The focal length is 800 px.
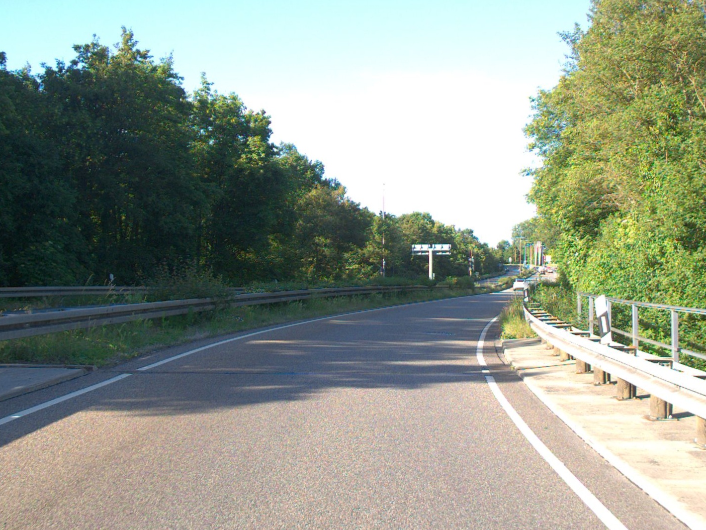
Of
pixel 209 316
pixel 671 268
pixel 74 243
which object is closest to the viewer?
pixel 671 268

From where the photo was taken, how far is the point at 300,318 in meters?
24.7

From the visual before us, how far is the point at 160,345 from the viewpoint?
1412 cm

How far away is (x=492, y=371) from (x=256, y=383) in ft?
14.9

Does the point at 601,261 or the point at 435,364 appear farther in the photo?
the point at 601,261

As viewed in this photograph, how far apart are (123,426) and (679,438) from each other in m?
5.14

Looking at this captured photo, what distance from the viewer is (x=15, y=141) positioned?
30533mm

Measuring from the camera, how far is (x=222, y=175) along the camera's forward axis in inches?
1971

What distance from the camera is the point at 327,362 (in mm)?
13312

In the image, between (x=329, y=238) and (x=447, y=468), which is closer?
(x=447, y=468)

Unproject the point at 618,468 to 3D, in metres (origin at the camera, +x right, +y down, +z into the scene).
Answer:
(2.17, 1.58, 6.61)

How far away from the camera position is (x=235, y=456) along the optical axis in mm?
6579

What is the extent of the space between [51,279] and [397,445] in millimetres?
27217

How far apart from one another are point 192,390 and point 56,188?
77.9 ft

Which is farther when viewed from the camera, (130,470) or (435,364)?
(435,364)

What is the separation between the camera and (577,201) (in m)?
31.6

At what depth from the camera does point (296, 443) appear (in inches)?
277

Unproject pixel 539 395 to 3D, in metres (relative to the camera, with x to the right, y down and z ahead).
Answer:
(2.43, 1.63, 10.52)

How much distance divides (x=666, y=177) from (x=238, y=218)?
3498 cm

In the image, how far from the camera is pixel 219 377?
11.0m

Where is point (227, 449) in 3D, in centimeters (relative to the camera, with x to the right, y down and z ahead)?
(-104, 146, 666)

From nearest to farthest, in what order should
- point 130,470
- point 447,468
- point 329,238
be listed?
point 130,470, point 447,468, point 329,238

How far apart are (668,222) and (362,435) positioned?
37.8 ft
